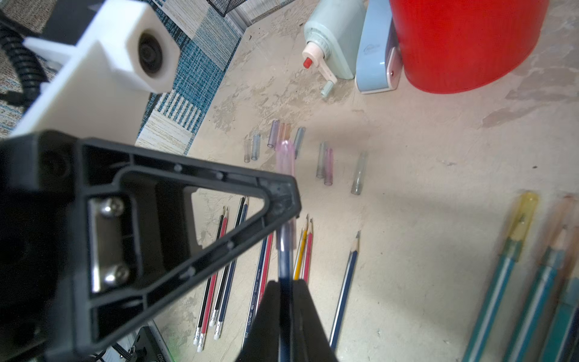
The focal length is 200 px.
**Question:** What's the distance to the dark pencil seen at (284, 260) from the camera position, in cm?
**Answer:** 9.1

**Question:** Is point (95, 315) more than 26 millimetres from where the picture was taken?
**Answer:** yes

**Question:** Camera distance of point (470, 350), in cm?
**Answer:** 13.9

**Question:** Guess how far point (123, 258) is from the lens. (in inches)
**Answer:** 2.9

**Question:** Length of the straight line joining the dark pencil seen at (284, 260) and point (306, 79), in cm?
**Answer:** 33.1

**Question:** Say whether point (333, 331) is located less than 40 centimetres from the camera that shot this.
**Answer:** yes

